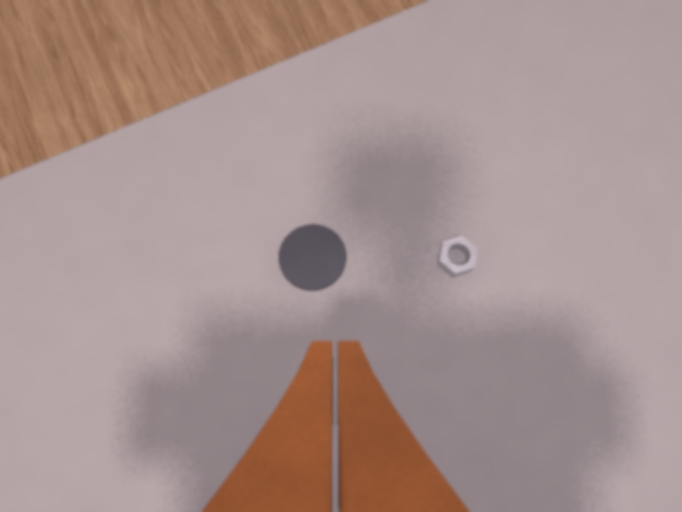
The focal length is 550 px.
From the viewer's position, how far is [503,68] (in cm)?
23.0

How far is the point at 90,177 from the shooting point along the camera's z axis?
21.6 centimetres

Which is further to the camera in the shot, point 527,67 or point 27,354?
point 527,67

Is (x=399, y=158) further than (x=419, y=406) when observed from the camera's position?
Yes

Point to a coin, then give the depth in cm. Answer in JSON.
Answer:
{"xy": [311, 258], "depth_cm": 20.6}

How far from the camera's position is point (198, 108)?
22.4 centimetres

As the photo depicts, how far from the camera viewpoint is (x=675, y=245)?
8.25 inches

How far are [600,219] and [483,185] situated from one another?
46mm

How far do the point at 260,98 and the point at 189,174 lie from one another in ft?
0.140

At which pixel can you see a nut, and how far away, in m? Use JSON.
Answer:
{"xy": [462, 246], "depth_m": 0.205}

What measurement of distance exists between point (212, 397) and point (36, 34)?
4.229 ft

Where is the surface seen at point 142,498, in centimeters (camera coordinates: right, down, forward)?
(-6.7, 8.1, 18.5)

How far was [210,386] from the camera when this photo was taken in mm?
195

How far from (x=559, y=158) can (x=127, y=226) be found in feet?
0.560

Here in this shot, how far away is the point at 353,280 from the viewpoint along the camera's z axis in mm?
206

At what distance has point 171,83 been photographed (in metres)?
1.165

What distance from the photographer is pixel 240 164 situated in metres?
0.218

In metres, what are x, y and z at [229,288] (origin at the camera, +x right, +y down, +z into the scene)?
(-0.041, 0.012, 0.205)
